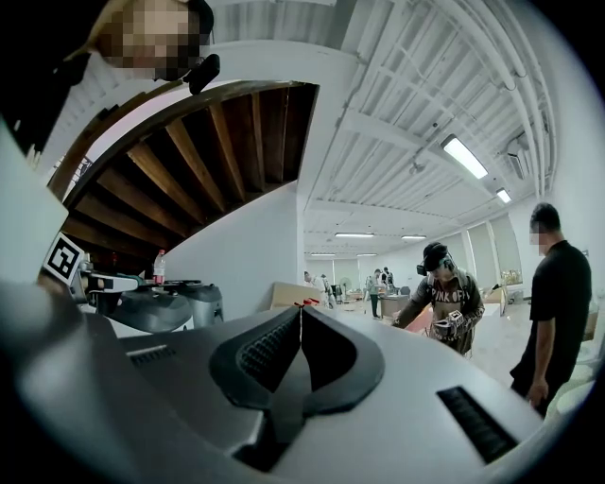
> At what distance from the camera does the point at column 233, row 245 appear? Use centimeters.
Maybe 156 centimeters.
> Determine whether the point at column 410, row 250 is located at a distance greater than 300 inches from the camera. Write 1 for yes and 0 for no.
0
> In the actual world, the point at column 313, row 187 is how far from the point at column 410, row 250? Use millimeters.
Looks like 4874 millimeters.
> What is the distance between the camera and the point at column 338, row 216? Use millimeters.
It's about 3277 millimeters away.
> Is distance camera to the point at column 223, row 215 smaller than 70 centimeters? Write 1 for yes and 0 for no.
0
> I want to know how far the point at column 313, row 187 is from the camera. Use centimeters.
About 189 centimeters from the camera.
